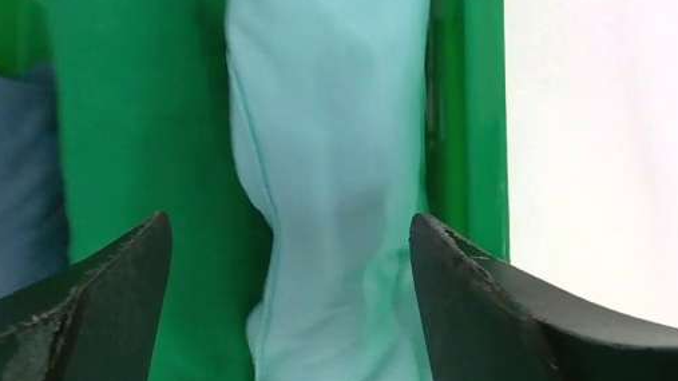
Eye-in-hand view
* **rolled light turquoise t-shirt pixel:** (332, 110)
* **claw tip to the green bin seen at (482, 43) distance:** 9 centimeters
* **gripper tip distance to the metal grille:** Not in this picture
